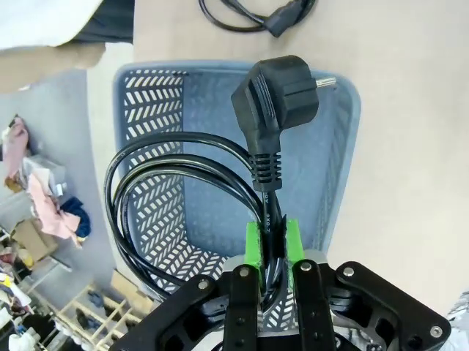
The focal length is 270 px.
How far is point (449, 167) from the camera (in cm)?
26.1
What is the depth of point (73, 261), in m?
2.71
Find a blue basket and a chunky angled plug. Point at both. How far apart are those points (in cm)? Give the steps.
Blue basket: pixel (187, 224), depth ≈ 43.2 cm
Chunky angled plug: pixel (274, 100), depth ≈ 11.9 cm
Offset across the image ≈ 14.8 cm
Depth offset = 43.2 - 11.9 = 31.3 cm
Distance = √(offset across the image² + depth offset²) = √(14.8² + 31.3²) = 34.6 cm
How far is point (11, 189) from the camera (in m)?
2.00
